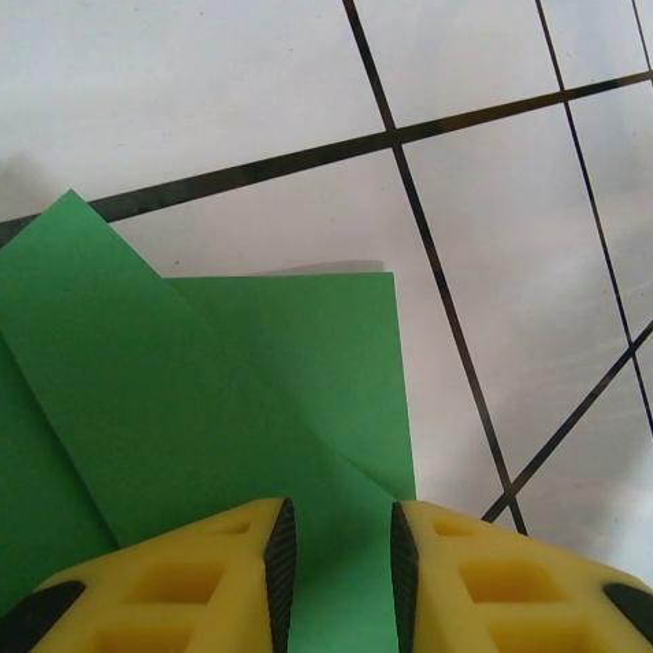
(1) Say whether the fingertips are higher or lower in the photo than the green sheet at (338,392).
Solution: Lower.
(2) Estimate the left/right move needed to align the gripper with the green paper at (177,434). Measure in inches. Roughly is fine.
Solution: left by 1
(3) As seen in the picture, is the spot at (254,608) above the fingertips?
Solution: No.
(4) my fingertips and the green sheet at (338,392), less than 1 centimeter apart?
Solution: No.
